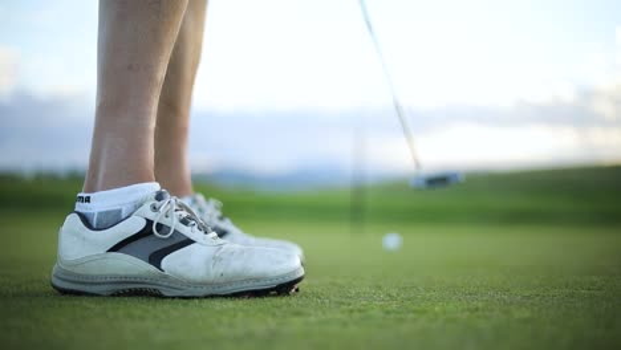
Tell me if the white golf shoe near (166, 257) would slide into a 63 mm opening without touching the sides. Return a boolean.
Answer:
false
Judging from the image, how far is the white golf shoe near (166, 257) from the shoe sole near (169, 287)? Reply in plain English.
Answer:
~34 mm
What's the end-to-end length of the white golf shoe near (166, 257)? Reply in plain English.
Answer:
Roughly 285 mm.
